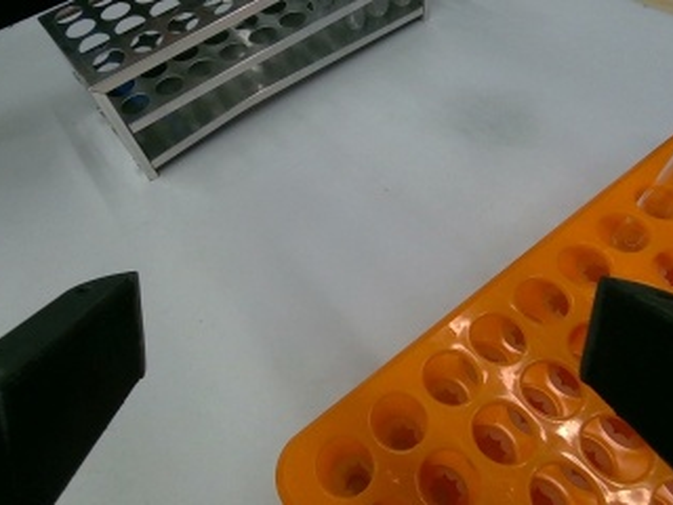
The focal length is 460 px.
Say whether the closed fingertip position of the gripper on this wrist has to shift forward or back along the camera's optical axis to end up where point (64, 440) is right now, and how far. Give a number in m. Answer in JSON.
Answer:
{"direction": "back", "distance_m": 0.047}

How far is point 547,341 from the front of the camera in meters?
0.158

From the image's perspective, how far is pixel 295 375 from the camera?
211 millimetres

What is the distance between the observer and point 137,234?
0.270m

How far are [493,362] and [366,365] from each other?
6.8 centimetres

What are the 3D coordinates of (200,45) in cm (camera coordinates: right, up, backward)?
(-8.8, 13.5, -29.2)

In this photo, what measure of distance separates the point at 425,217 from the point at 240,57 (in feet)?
0.501

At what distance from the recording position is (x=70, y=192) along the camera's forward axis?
11.66 inches

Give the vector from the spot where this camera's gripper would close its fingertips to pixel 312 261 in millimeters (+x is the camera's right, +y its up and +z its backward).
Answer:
(-17, 4, -132)

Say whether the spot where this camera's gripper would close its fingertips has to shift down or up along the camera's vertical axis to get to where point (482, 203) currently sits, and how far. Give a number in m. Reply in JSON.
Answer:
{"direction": "up", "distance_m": 0.036}

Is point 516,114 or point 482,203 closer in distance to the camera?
point 482,203

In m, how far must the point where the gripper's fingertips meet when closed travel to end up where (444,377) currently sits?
0.067

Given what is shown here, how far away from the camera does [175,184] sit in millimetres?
289

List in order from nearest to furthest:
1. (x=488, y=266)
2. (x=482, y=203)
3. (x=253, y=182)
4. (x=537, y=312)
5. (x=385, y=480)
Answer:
(x=385, y=480), (x=537, y=312), (x=488, y=266), (x=482, y=203), (x=253, y=182)

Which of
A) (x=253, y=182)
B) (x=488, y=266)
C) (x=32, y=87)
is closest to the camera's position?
(x=488, y=266)

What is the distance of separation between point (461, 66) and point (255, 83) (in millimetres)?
142

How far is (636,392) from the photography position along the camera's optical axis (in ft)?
0.267

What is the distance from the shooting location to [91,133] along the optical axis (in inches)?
12.90

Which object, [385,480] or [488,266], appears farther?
[488,266]

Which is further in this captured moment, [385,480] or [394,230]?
[394,230]

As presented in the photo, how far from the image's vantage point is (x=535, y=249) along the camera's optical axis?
179 mm

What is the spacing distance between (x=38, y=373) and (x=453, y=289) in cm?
19.3

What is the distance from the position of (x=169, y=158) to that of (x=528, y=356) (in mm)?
240

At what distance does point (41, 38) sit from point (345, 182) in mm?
354

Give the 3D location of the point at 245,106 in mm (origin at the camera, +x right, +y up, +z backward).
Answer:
(-61, 98, -303)

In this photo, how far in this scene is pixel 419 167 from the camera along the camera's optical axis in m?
0.273

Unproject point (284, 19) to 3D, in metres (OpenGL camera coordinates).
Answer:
(-0.034, 0.152, -0.297)
